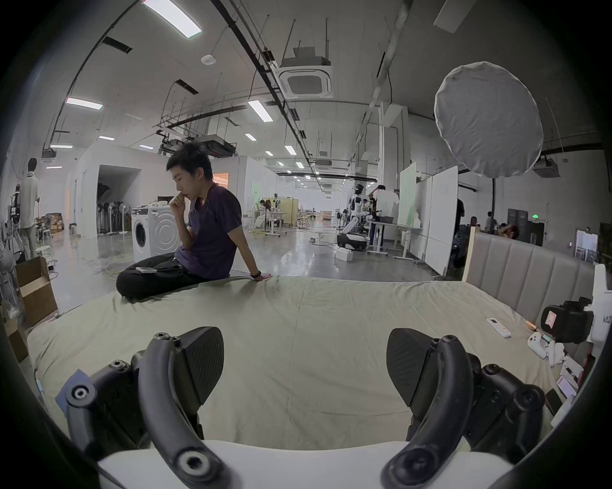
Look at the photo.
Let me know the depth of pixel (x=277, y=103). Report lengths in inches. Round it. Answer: ~141in.
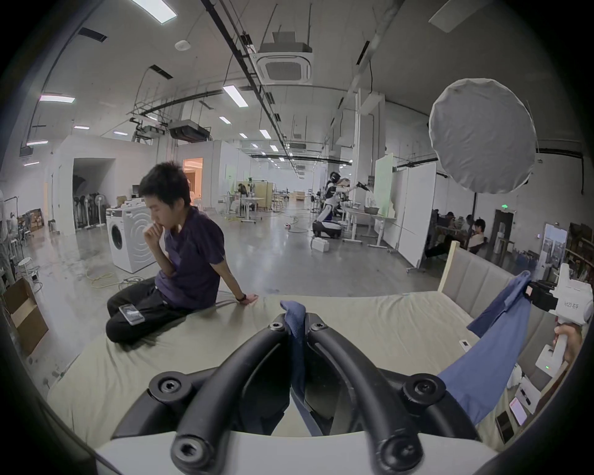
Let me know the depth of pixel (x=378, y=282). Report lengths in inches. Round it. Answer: ~89in.
